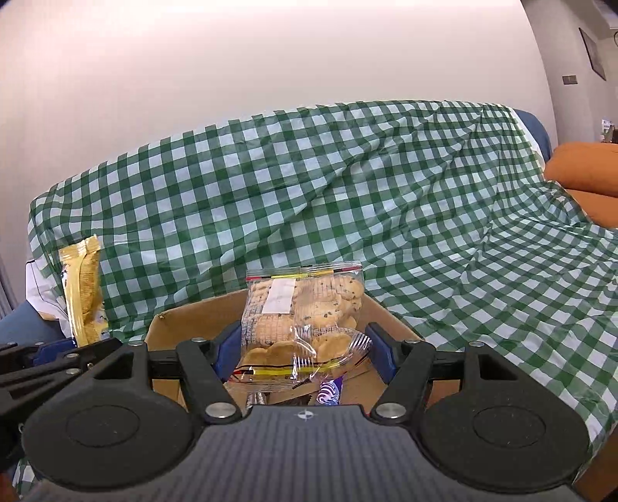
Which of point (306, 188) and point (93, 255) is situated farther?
point (306, 188)

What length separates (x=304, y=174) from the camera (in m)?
0.683

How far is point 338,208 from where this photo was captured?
702 mm

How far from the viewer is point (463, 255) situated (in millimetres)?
669

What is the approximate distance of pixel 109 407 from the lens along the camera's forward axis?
48mm

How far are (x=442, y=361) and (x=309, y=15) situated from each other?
42.54 inches

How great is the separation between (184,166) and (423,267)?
0.632 m

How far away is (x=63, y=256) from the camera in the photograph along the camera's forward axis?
14.8 centimetres

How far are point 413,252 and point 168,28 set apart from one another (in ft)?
3.348

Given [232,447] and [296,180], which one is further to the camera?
[296,180]

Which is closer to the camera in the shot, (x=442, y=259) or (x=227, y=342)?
(x=227, y=342)

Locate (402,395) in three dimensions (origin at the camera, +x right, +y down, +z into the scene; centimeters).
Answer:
(2.4, 3.3, 6.2)

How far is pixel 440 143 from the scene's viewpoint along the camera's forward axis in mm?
769

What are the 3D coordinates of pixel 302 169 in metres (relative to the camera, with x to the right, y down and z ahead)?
(-0.008, -0.218, 0.683)

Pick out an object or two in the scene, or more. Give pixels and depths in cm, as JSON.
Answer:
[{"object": "gold candy packet", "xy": [82, 293], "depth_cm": 14.7}, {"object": "purple wrapper", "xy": [329, 390], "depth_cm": 31.0}]

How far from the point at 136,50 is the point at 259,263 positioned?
2.628 feet

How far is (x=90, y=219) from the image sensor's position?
0.565 metres

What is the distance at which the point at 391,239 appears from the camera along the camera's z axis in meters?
0.708
